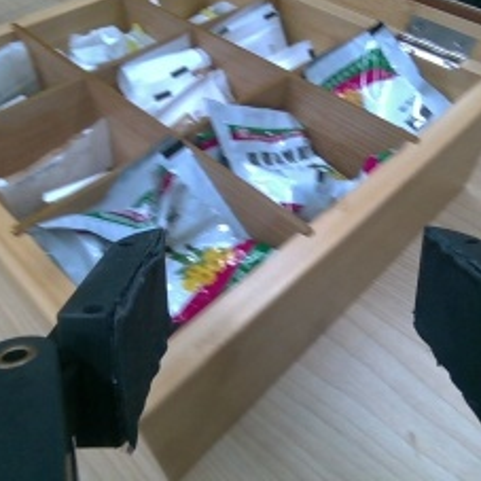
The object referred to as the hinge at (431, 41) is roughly 3.5 centimetres long.
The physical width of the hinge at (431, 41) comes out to 1.9 centimetres.
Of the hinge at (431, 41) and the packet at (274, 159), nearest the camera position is the packet.
